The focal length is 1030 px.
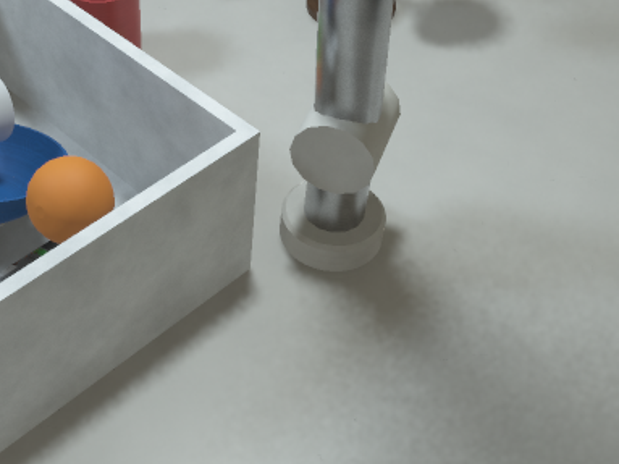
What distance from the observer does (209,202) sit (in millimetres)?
834

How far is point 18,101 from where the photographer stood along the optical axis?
108.2 cm

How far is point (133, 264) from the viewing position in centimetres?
79.7

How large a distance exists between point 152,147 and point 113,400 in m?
0.237

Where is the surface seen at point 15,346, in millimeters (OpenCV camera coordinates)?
(-215, 84, 737)

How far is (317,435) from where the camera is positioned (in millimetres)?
844

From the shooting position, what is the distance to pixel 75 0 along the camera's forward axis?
1.049 m

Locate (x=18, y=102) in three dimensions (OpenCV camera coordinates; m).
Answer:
(-0.313, -0.140, 1.081)

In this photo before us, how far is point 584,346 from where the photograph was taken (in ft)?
3.057

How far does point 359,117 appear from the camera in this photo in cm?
85.0

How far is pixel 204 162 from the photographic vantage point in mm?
802

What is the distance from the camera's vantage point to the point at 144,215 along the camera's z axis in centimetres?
77.1

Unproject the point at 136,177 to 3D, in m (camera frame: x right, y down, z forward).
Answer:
(-0.168, -0.053, 0.991)
